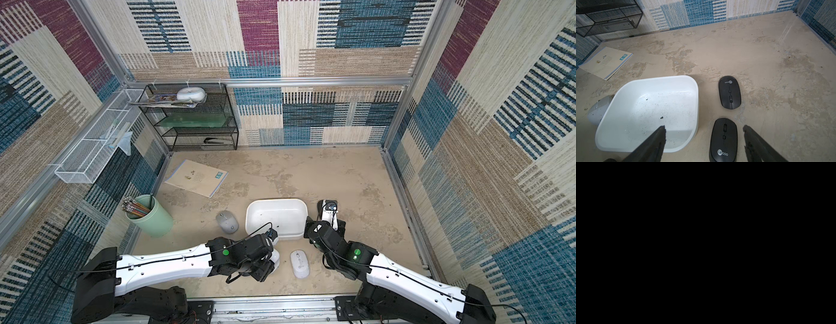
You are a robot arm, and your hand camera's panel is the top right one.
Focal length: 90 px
The black mouse at (x=723, y=140) is positioned to the gripper's right.
Along the camera's viewing axis, the black mouse at (x=723, y=140) is 20.1cm out.
In the eye-in-hand camera, the up/down gap between the gripper's aim and the black mouse at (x=723, y=140) is 11.2cm down.
